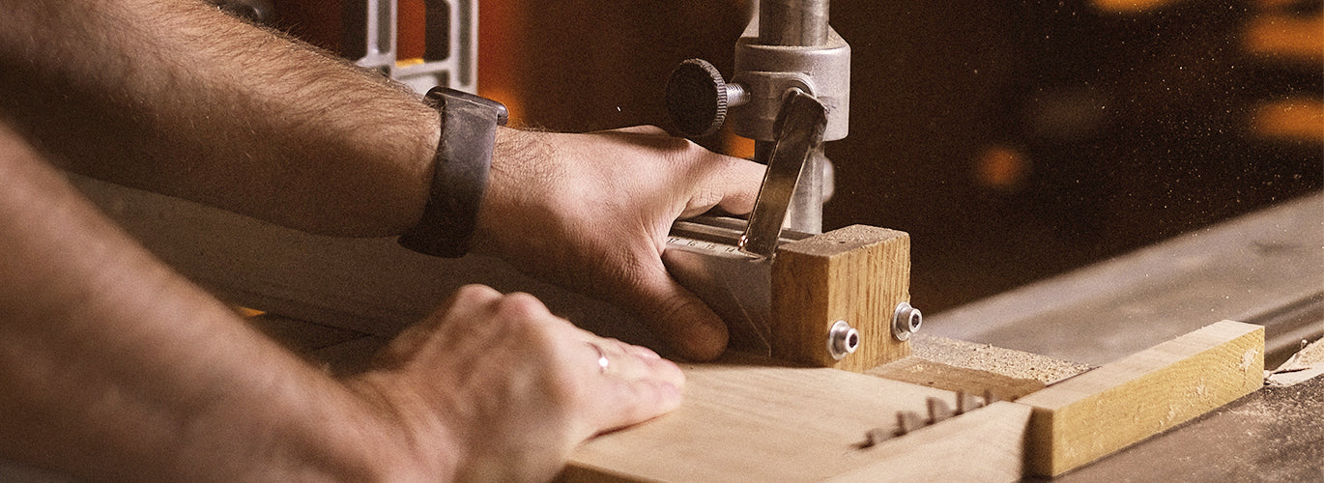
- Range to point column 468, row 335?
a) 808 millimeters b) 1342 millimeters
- a) 808 millimeters
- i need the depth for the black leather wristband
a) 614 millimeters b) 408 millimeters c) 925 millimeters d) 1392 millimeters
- c) 925 millimeters
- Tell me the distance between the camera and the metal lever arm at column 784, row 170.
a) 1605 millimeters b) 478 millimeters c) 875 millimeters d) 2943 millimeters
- c) 875 millimeters
